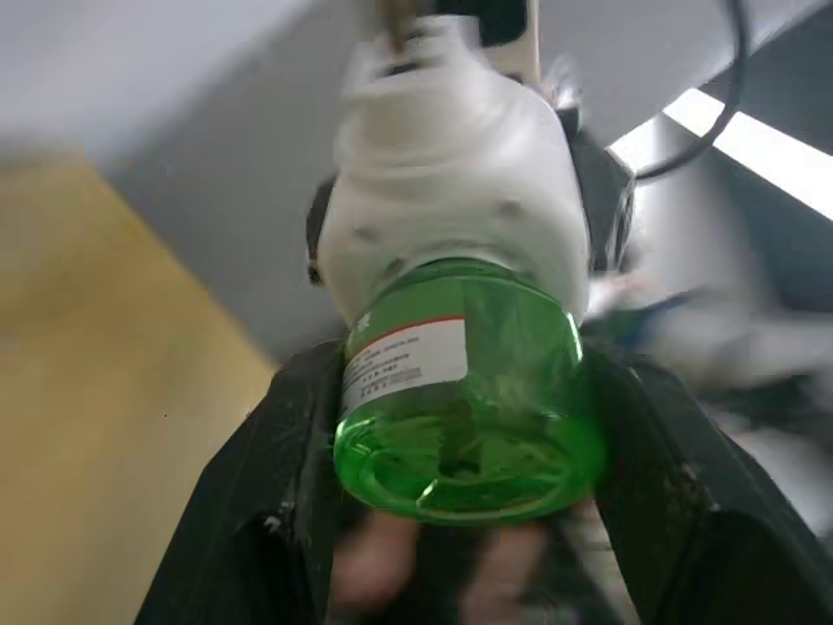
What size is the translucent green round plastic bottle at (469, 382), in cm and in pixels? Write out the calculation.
Actual span ≈ 4.5 cm
Edge pixels: (469, 259), (469, 524)
Span in pixels = 524 − 259 = 265 px
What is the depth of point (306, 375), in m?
0.079
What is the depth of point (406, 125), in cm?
9.7
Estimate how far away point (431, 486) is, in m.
0.081
